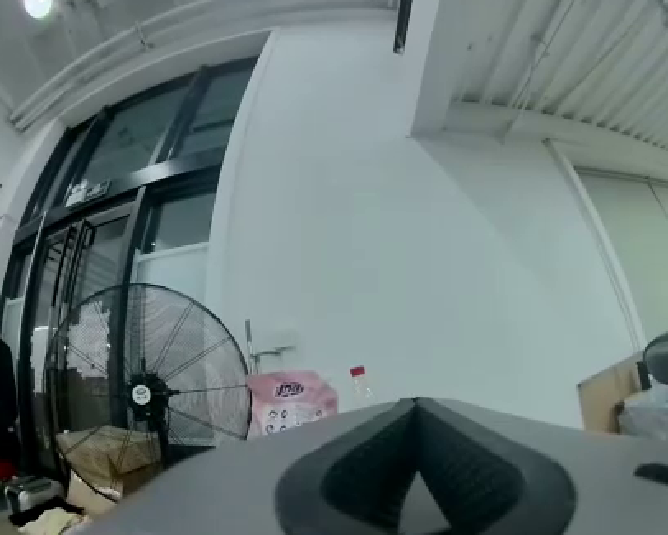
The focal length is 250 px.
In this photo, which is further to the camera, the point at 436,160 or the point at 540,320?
the point at 436,160

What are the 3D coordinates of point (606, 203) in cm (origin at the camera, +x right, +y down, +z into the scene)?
(214.6, -55.9, 119.9)

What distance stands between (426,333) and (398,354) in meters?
0.151

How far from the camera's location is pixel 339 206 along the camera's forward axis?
48.54 inches

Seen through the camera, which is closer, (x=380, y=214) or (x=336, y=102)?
(x=380, y=214)

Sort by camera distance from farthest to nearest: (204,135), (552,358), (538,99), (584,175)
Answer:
1. (204,135)
2. (584,175)
3. (538,99)
4. (552,358)

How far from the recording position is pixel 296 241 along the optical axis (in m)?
1.196

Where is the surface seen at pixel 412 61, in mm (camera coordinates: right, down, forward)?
(352, -1136, 1086)

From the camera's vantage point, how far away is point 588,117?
1.108 meters

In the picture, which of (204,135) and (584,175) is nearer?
(584,175)

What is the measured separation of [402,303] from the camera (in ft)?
3.395

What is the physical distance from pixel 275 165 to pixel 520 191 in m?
1.437

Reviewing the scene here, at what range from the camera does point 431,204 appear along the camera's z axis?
1181mm

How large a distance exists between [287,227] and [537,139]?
5.916ft

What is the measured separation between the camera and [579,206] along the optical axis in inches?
42.19

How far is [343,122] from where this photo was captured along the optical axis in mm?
1444

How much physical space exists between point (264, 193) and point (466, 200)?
3.530 ft

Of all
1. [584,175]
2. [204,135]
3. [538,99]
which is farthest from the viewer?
[204,135]

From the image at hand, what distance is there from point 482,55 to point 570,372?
181.3 centimetres

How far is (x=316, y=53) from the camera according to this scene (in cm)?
181.9

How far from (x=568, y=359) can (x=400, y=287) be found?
936 mm

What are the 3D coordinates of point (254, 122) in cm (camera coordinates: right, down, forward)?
(-55.9, -92.7, 153.9)

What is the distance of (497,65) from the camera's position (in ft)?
3.268
